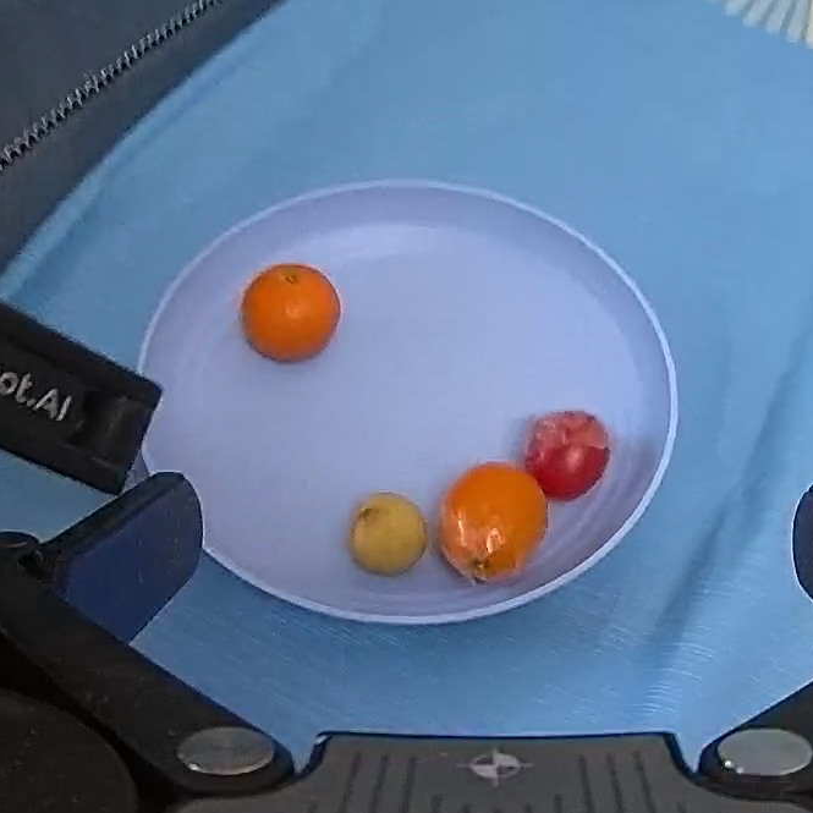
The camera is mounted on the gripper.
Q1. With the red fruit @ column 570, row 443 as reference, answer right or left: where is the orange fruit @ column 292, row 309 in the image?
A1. left

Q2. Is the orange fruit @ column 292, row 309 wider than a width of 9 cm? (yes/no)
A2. no

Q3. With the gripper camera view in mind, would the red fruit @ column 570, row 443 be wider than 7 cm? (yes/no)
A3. no

